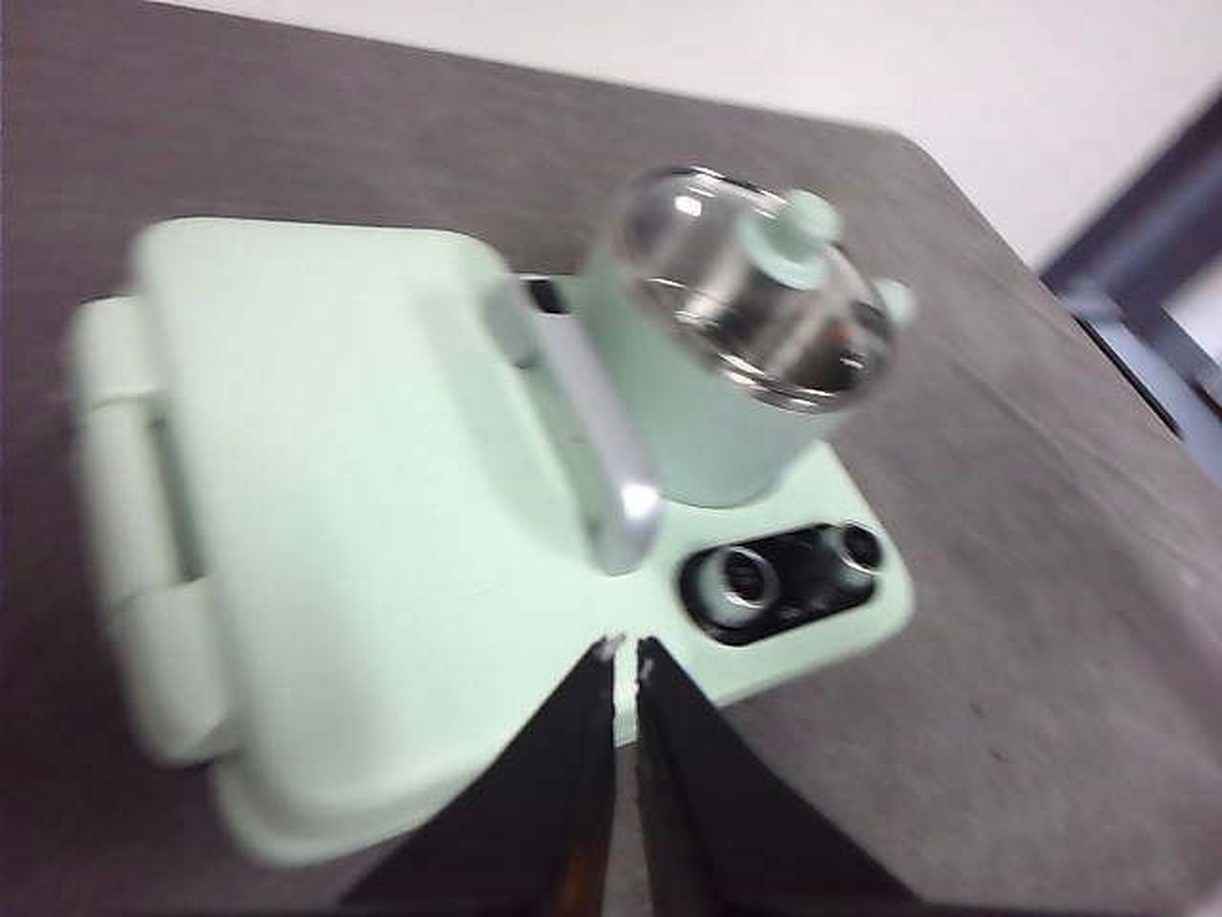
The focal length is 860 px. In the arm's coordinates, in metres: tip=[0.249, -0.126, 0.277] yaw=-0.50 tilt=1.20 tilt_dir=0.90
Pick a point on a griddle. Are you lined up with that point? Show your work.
Griddle: pixel (346, 497)
Spot straight below the gripper: below the picture
Gap right in the picture ≈ -0.048 m
Gap up in the picture ≈ 0.150 m
Picture right, in the arm's axes = (cos(yaw), sin(yaw)) = (cos(-0.50), sin(-0.50)) = (0.878, -0.479)
Picture up, in the arm's axes = (-sin(yaw), cos(yaw)) = (0.479, 0.878)
Move = gap right · picture right + gap up · picture up = -0.048 · (0.878, -0.479) + 0.150 · (0.479, 0.878) = (0.030, 0.155) m
New position = tip + move = (0.249, -0.126) + (0.030, 0.155) = (0.279, 0.029) m
Length of the move = √(0.030² + 0.155²) = 0.158 m
Lined up (within 0.02 m)? 0.158 ≥ 0.02, so no
